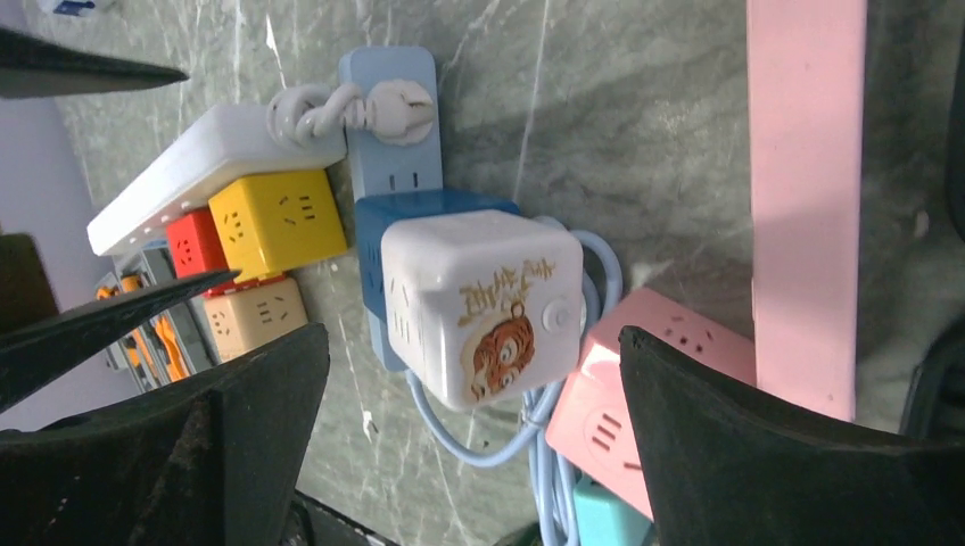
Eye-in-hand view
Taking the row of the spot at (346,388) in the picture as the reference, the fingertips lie above it.
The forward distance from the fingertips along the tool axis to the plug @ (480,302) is 1 centimetre.
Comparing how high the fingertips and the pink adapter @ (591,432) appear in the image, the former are higher.
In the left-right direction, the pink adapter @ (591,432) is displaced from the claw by 4 centimetres to the right.
